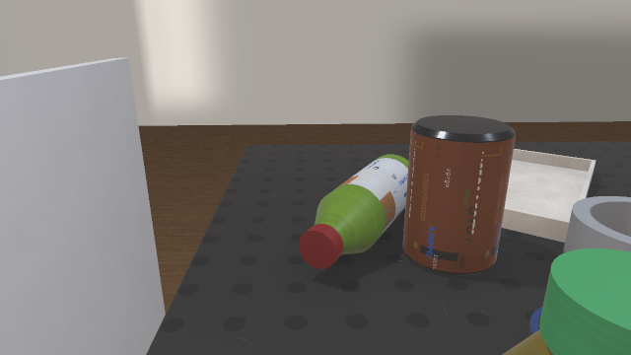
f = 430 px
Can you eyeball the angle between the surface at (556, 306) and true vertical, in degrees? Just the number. 0
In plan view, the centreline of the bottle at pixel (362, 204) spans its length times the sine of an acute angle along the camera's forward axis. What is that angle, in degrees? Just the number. 62
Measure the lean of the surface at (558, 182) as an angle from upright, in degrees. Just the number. 90
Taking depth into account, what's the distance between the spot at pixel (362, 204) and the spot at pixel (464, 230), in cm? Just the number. 7.7
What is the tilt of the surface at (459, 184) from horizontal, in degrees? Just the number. 90
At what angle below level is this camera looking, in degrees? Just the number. 19
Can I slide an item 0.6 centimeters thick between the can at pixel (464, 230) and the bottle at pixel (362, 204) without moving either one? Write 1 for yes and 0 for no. 1
